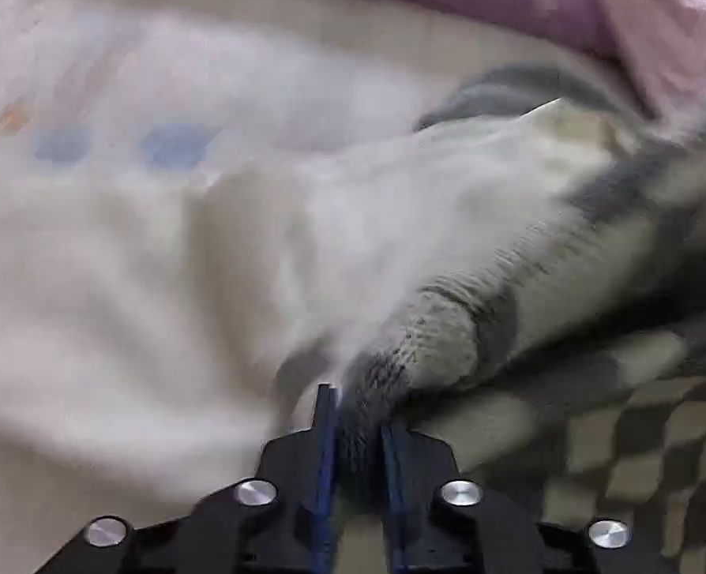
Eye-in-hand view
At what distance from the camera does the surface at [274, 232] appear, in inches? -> About 12.4 in.
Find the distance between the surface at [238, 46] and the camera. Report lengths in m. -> About 0.391 m.
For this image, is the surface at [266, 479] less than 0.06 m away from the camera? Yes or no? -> No.
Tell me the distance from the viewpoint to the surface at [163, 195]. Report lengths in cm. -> About 31.7 cm.
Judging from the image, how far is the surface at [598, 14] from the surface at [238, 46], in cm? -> About 42.9 cm.
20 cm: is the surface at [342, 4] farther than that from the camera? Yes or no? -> Yes.
